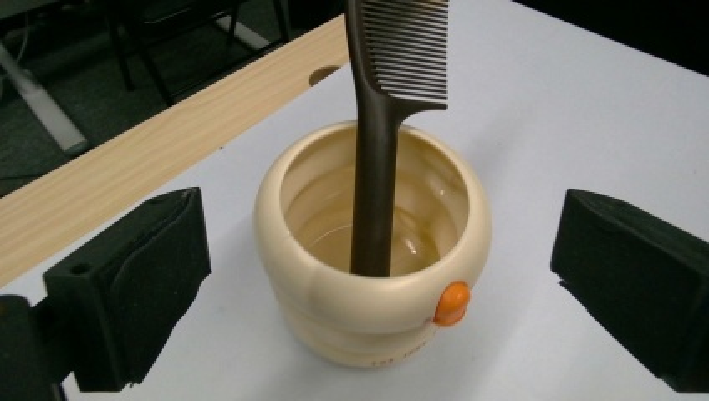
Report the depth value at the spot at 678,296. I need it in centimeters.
6.3
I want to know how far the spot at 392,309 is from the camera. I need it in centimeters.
13.0
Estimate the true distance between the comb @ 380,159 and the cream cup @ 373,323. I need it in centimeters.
6.5
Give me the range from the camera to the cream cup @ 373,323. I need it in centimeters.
13.3
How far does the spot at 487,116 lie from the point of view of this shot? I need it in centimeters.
32.5
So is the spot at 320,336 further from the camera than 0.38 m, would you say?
no
